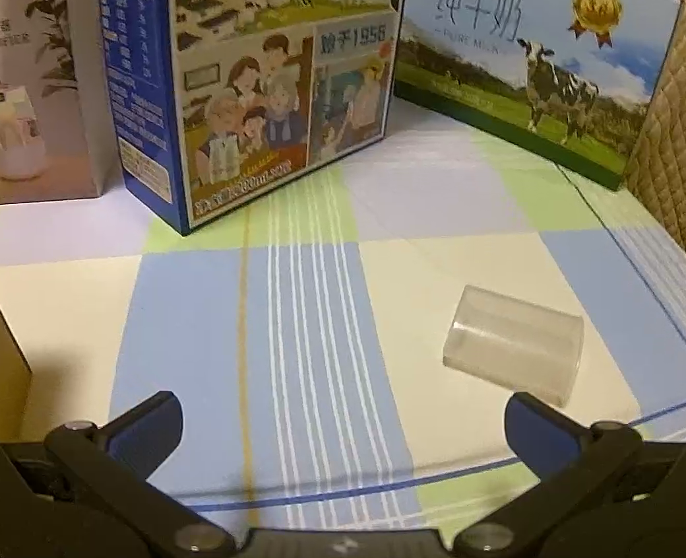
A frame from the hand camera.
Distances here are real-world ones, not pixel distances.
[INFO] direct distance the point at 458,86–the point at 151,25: 33.9 cm
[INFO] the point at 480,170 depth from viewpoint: 42.6 cm
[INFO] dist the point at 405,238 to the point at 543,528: 29.0 cm
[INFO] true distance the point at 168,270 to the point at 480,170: 28.3 cm
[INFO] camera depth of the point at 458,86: 47.7 cm
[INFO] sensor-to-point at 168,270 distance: 30.0 cm
